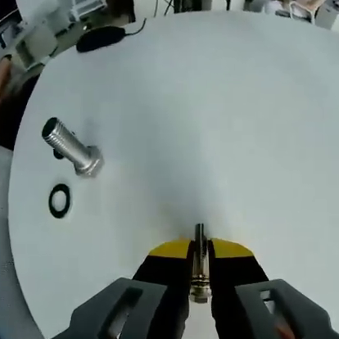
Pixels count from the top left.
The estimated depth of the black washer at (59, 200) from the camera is 15.2cm.
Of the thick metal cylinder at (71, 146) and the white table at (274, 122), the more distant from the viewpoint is the white table.
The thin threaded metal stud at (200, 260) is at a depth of 10.8cm.
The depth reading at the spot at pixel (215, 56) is 20.2cm.
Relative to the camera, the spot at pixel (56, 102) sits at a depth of 21.3cm.
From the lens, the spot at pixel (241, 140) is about 15.0cm away.
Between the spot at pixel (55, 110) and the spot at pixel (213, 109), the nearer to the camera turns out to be the spot at pixel (213, 109).
